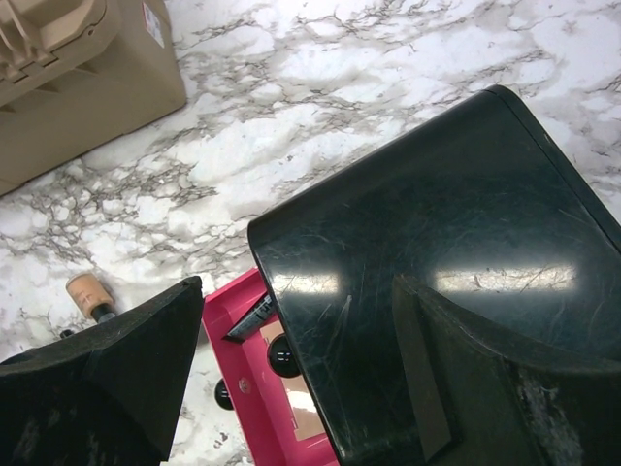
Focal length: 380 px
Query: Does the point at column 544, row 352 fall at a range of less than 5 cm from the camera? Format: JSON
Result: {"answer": false}
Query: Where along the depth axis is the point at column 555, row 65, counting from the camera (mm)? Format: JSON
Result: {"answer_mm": 403}
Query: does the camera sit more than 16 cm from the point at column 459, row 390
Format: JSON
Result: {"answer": false}
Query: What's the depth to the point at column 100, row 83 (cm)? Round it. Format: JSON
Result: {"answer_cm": 44}
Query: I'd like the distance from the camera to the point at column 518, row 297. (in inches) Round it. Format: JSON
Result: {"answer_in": 8}
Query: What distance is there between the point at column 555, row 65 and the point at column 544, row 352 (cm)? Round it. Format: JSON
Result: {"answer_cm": 44}
